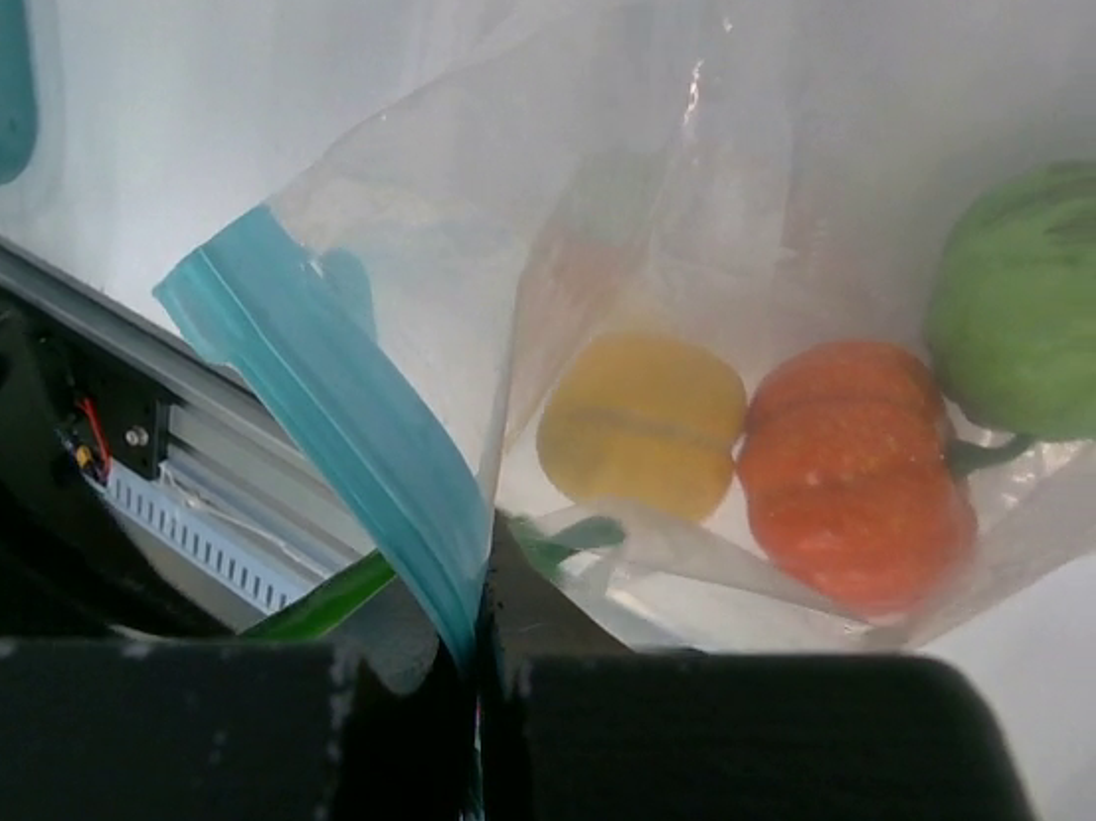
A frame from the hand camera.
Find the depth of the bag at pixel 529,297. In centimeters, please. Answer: Estimated at 34.5 cm.
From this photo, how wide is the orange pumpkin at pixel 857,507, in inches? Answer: 2.5 in, roughly.
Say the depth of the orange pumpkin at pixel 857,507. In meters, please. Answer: 0.247 m or so.
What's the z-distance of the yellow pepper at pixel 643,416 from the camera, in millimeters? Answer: About 296 mm.
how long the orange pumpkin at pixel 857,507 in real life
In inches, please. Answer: It measures roughly 3.8 in.
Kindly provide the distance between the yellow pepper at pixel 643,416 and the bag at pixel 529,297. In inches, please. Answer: Roughly 3.3 in in a straight line.
